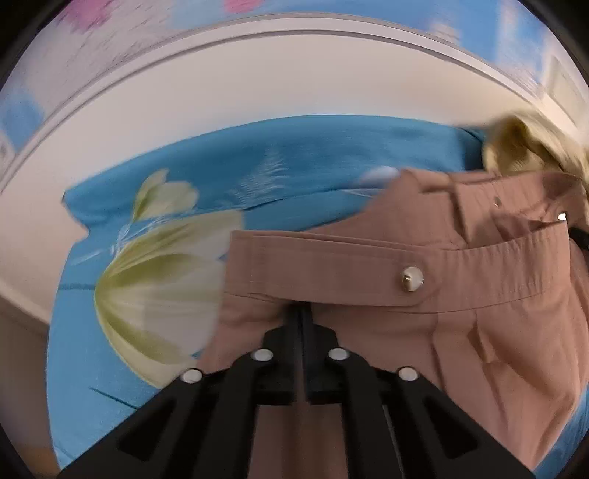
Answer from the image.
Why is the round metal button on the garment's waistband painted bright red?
It isn't red; the button is a shiny silvery metal color.
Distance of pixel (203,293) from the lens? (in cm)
Close to 16.0 cm.
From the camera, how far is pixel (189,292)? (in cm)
Roughly 16.1 cm from the viewpoint.
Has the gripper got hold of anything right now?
Its tips are at the pinkish-beige garment, but the photo doesn't clearly show whether they are gripping the fabric.
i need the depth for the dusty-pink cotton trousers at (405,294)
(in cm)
Roughly 12.2 cm.
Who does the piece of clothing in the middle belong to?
I can't tell from the photo who owns it.
